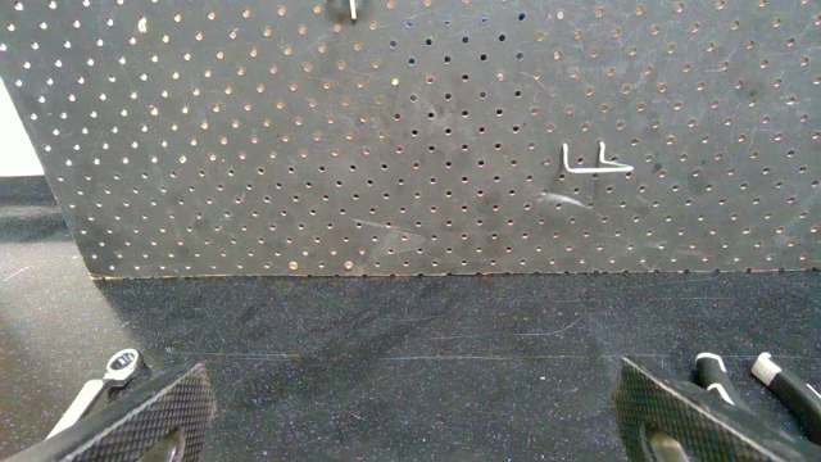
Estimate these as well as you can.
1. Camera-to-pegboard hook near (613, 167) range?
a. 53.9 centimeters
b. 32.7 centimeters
b
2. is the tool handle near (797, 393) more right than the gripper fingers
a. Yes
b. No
a
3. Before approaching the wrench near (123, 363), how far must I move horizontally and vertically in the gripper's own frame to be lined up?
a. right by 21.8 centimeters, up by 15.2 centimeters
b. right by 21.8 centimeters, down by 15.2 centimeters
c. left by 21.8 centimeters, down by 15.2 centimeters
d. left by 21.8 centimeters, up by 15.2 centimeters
c
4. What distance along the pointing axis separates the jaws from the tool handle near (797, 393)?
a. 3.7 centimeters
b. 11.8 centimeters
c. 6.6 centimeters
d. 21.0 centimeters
b
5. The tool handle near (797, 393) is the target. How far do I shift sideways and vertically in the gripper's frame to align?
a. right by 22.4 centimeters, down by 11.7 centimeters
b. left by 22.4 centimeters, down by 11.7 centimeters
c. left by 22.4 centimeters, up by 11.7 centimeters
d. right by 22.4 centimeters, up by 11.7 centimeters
a
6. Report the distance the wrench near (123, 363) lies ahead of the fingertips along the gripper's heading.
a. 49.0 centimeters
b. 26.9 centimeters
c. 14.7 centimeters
c
